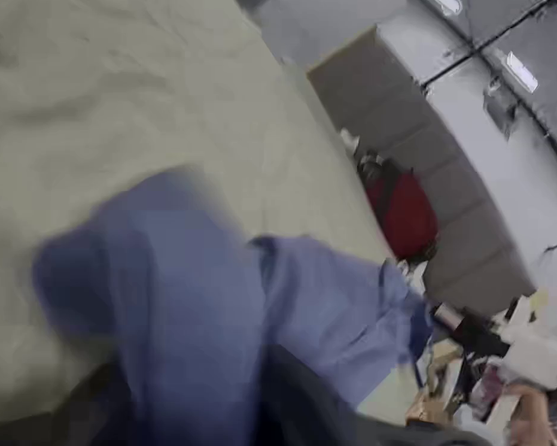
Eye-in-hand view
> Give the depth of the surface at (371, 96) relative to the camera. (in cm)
That's 119.2 cm.
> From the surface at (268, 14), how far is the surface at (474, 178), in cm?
Roughly 281.4 cm in a straight line.
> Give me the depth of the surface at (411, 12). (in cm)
About 639.1 cm.
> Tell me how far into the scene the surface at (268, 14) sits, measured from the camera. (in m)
Estimated at 2.947 m.
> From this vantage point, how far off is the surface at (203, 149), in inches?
Maybe 7.8 in.
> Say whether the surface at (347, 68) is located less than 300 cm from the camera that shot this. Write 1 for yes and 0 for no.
1
